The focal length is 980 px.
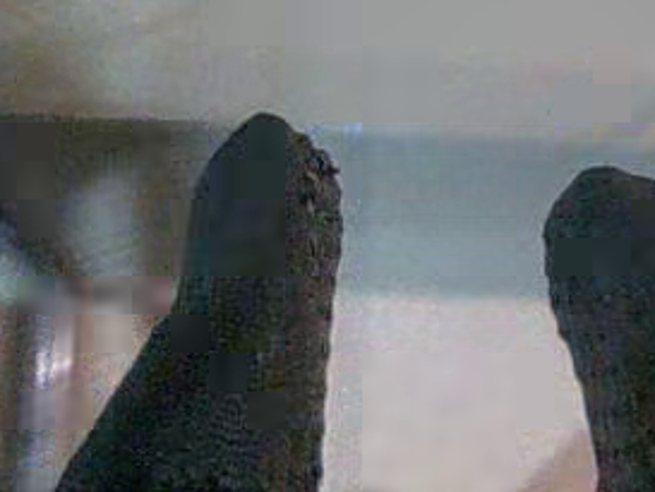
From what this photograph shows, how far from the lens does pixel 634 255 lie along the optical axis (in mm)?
80

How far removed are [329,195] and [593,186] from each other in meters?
0.03

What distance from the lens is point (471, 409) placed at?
2.085ft

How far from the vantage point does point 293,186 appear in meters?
0.09

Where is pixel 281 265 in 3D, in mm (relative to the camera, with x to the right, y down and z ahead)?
(-4, 2, 79)

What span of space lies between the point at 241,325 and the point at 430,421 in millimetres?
578

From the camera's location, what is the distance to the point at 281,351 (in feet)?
0.24

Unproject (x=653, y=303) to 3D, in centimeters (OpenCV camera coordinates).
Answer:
(2.5, 0.5, 7.5)

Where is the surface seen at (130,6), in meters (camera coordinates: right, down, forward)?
(-0.077, -0.093, 0.375)

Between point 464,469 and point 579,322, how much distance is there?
0.56m

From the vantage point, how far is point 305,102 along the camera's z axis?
508 mm

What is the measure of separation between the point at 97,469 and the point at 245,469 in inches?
0.40

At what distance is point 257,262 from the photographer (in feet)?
0.26

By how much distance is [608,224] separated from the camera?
8.8cm

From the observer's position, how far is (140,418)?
0.07 meters

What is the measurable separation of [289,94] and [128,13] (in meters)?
0.13

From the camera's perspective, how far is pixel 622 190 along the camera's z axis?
9.2 centimetres
